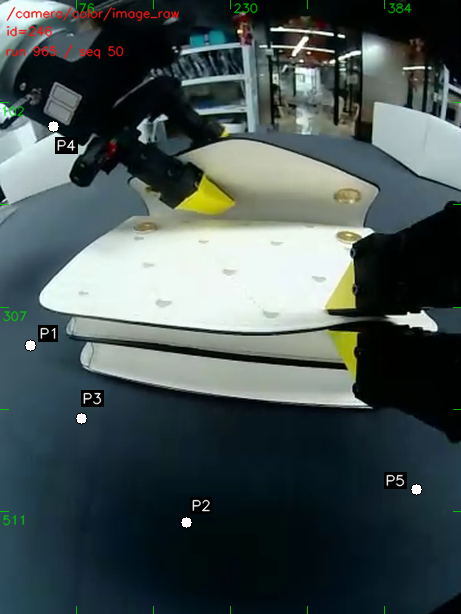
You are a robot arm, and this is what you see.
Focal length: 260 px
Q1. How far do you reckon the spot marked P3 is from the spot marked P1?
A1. 9.6 centimeters

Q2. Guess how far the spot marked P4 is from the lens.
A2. 11.7 centimeters

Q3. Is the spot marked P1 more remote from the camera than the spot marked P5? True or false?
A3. true

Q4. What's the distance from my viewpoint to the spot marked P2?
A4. 9.3 centimeters

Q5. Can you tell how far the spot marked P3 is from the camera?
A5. 13.2 centimeters

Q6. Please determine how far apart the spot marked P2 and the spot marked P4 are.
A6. 24.7 centimeters

